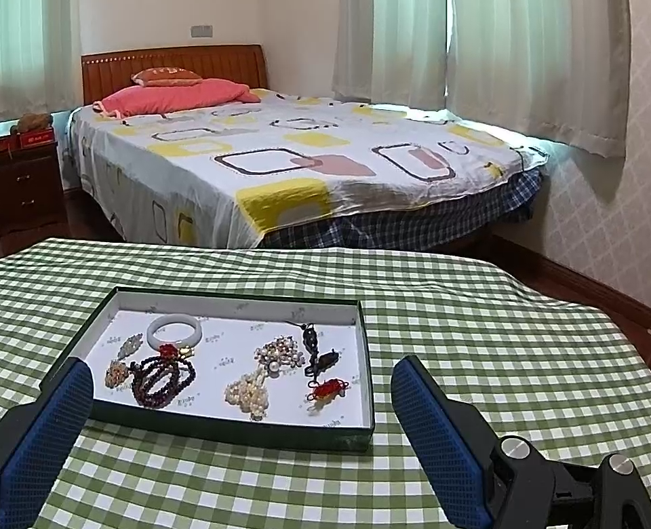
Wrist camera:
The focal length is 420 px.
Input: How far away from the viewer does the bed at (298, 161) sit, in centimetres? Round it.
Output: Around 104 cm.
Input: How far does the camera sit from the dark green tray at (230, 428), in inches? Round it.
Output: It's 14 in away.
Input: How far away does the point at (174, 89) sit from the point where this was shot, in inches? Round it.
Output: Estimated at 85 in.
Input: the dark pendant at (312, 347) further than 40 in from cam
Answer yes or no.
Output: no
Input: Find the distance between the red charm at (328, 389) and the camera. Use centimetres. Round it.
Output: 42 cm, roughly.
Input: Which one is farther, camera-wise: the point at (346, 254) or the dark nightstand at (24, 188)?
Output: I think the dark nightstand at (24, 188).
